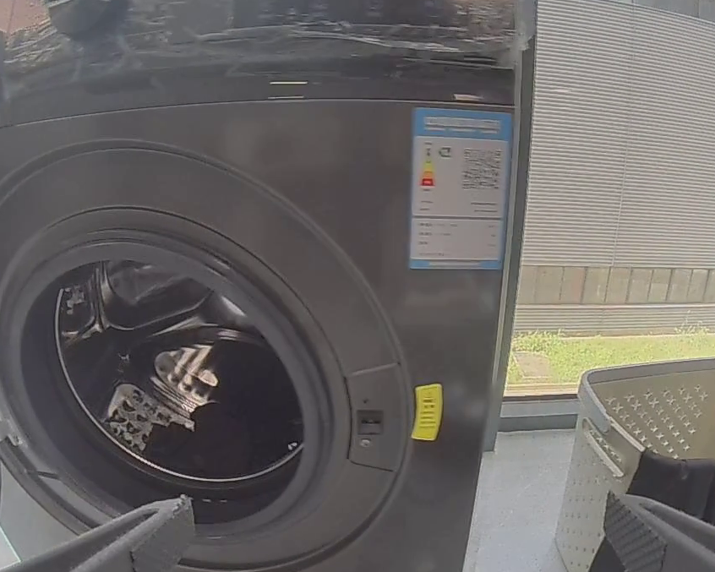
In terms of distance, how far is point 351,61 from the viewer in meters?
0.26

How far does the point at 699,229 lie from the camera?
93.6 centimetres

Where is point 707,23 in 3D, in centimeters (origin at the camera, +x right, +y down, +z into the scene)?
(82.4, -63.1, 75.6)

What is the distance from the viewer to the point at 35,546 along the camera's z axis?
450mm

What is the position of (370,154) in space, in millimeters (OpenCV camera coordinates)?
(8, -87, 284)

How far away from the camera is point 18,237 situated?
321 millimetres

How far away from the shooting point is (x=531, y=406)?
1.08 meters

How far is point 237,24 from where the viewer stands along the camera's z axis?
253mm

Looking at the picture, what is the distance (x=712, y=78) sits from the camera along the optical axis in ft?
2.63

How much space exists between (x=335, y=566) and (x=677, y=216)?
1078mm

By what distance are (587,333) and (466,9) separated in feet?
3.31

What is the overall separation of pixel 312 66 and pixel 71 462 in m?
0.45

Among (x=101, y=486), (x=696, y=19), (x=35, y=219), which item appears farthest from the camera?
(x=696, y=19)

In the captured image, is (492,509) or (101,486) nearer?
(101,486)

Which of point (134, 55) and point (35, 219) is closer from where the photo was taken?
point (134, 55)

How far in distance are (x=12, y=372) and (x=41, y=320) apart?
6.0 cm

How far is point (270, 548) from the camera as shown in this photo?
0.42 m

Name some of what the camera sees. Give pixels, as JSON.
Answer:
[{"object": "drum", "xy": [179, 387]}]
